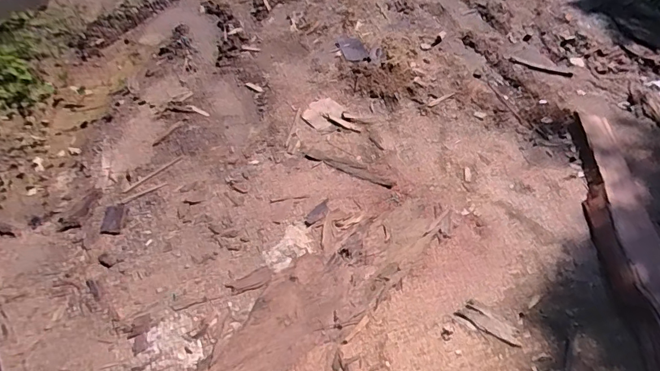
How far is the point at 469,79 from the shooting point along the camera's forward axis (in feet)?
7.95

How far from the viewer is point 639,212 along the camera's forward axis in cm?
185.9

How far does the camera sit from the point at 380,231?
67.67 inches

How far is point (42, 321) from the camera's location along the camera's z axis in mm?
1420

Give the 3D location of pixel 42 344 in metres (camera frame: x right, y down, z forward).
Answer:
(-0.887, 0.489, 1.372)

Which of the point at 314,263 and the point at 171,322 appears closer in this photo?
the point at 171,322

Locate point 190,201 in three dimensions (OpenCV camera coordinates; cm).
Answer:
(-56.5, 6.2, 175.5)

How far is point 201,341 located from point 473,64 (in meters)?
2.13

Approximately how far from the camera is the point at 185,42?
2.46m

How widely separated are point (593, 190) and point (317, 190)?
1302 millimetres

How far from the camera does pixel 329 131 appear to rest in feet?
6.88

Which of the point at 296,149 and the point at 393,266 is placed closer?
the point at 393,266

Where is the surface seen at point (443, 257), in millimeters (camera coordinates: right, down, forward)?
(452, 286, 1670)

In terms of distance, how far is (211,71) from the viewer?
7.709 ft

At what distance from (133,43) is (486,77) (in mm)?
2098

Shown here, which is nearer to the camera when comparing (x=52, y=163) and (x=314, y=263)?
(x=314, y=263)

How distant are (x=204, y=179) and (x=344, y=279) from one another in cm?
74.0

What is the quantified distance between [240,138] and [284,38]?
35.65 inches

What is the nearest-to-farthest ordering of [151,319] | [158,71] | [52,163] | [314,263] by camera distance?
[151,319] → [314,263] → [52,163] → [158,71]

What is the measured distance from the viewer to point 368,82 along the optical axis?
2334 millimetres

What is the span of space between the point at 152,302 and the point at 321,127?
3.522 ft

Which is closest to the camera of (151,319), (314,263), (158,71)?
(151,319)

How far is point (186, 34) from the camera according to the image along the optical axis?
2.52 m
